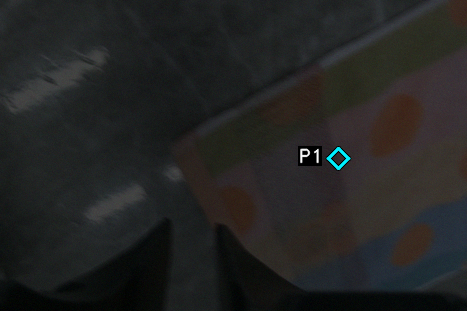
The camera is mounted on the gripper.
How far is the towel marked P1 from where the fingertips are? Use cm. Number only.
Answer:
13.5
